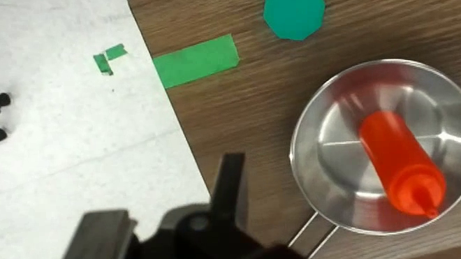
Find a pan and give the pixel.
<332, 146>
